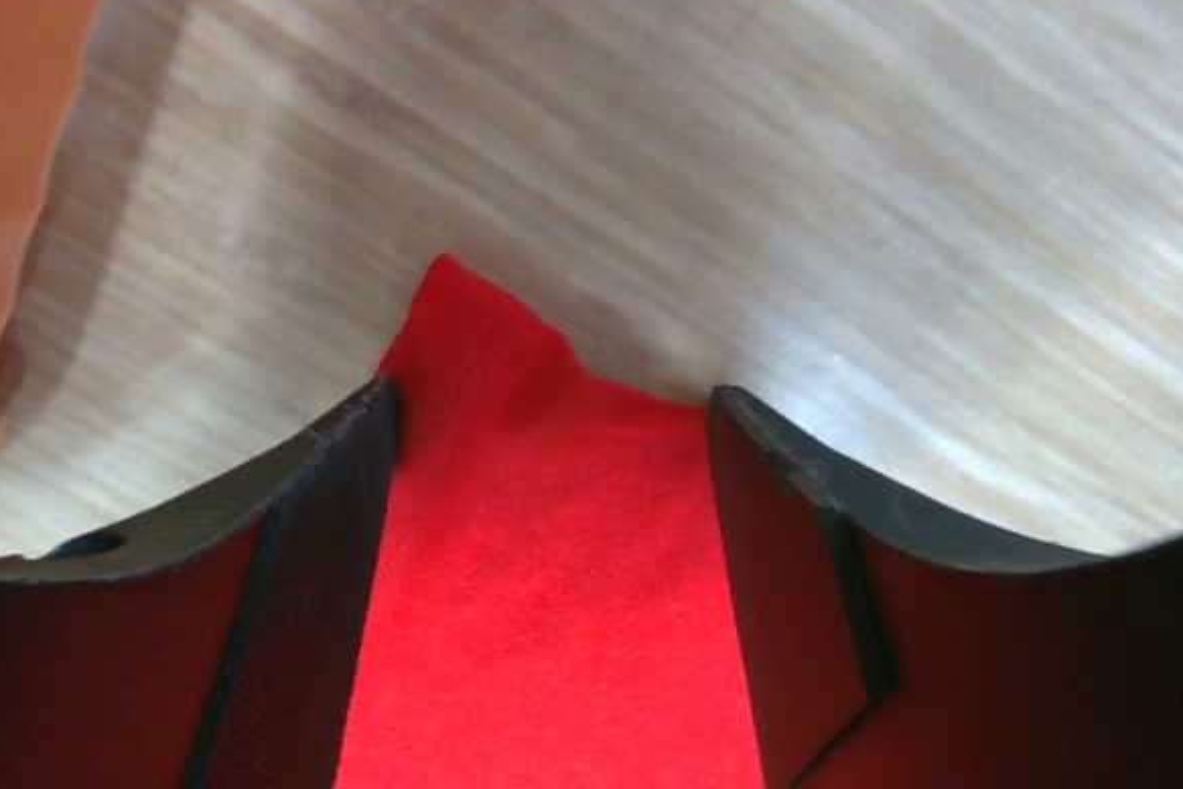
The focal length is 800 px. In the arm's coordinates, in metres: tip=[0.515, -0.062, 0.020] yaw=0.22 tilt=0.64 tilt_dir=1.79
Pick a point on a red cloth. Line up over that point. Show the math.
Red cloth: at (548, 646)
Going straight down, the gripper lands at: (558, 401)
Error right in the image ≈ -0.003 m
Error up in the image ≈ -0.056 m
Image right, in the arm's axes = (cos(yaw), sin(yaw)) = (cos(0.22), sin(0.22)) = (0.976, 0.218)
Image up, in the arm's axes = (-sin(yaw), cos(yaw)) = (-0.218, 0.976)
Move = error right · image right + error up · image up = -0.003 · (0.976, 0.218) + (-0.056) · (-0.218, 0.976) = (0.009, -0.055) m
Goal = tip + move = (0.515, -0.062) + (0.009, -0.055) = (0.524, -0.117) m
Distance to move = √(0.009² + (-0.055)²) = 0.056 m
Lined up before moving (within 0.02 m)? 0.056 ≥ 0.02, so no
